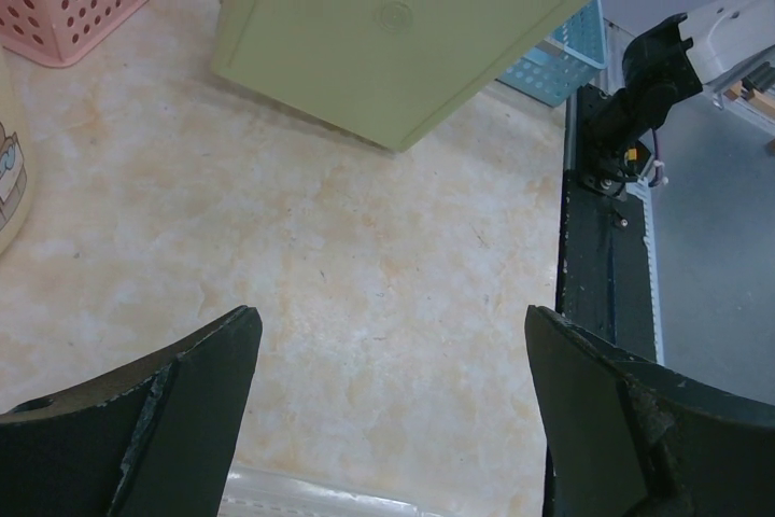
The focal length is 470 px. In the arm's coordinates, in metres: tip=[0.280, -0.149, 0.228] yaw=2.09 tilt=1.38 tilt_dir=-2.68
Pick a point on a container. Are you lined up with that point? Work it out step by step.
Container: at (48, 29)
Where the gripper would land if it went straight down: (295, 425)
Offset right in the picture ≈ -0.227 m
Offset up in the picture ≈ 0.272 m
Picture right, in the arm's axes = (cos(yaw), sin(yaw)) = (cos(2.09), sin(2.09)) = (-0.496, 0.868)
Picture up, in the arm's axes = (-sin(yaw), cos(yaw)) = (-0.868, -0.496)
Move = offset right × picture right + offset up × picture up = -0.227 × (-0.496, 0.868) + 0.272 × (-0.868, -0.496) = (-0.124, -0.332) m
Target = tip + move = (0.280, -0.149) + (-0.124, -0.332) = (0.156, -0.481) m
Distance to move = √((-0.124)² + (-0.332)²) = 0.354 m
Lined up (within 0.02 m)? 0.354 ≥ 0.02, so no
